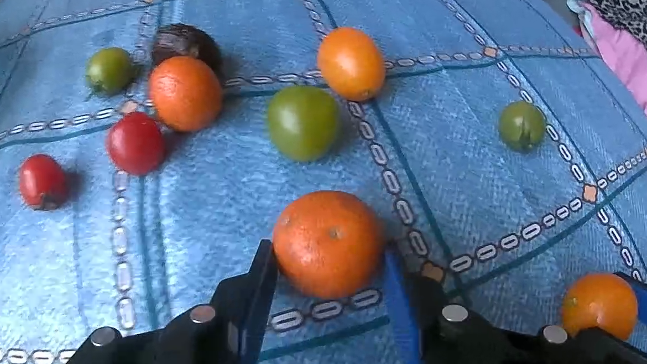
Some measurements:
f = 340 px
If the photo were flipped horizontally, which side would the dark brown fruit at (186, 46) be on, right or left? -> Right.
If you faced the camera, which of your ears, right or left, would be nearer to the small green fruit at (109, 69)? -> Right.
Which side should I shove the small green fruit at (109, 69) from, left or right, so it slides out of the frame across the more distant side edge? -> Left.
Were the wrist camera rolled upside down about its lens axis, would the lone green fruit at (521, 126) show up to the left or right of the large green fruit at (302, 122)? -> Left.
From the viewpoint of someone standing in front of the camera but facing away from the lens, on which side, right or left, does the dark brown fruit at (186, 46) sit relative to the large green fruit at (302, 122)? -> Left.
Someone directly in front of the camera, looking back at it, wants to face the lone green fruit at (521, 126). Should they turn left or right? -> Left.
